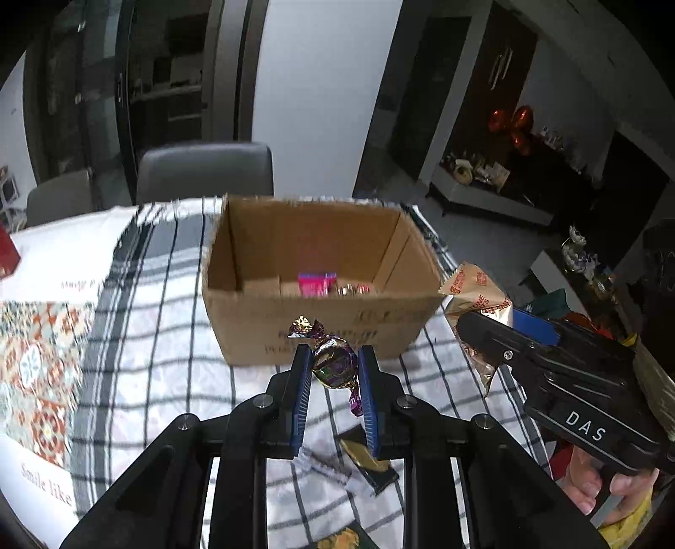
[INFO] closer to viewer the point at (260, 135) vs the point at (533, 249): The point at (260, 135)
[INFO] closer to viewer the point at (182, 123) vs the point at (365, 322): The point at (365, 322)
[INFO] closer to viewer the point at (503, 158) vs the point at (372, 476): The point at (372, 476)
